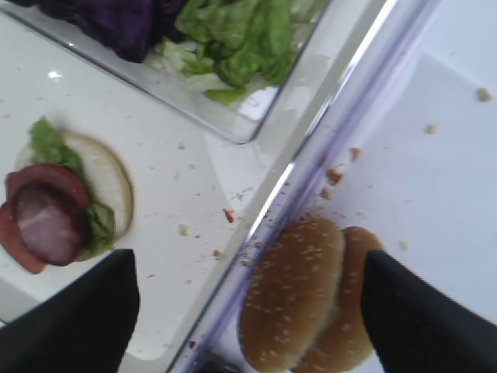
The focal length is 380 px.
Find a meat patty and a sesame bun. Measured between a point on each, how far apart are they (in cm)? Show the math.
Meat patty: at (52, 223), depth ≈ 24.3 cm
Sesame bun: at (289, 302), depth ≈ 18.3 cm
Gap in the image plane ≈ 14.8 cm
Depth gap = 24.3 − 18.3 = 6.0 cm
Straight-line distance = √(gap in the image plane² + depth gap²) = √(14.8² + 6.0²) = 16.0 cm
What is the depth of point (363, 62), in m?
0.22
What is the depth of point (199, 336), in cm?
29.7
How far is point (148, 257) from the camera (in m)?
0.28
